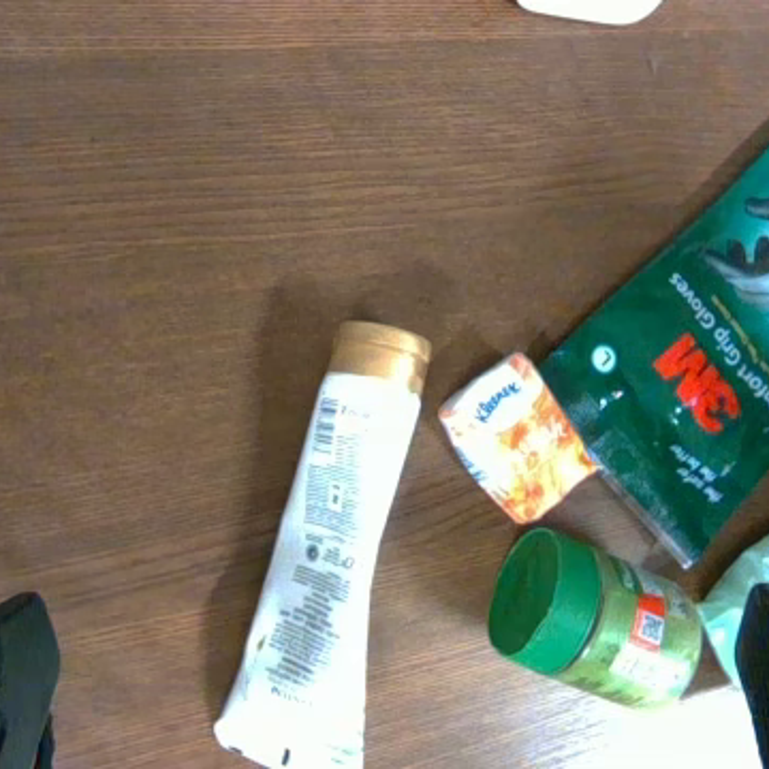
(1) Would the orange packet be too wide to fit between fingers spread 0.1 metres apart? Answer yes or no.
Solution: No.
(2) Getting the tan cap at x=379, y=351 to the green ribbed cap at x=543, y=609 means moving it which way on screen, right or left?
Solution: Right.
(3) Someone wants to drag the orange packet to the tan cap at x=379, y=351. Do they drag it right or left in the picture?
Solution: Left.
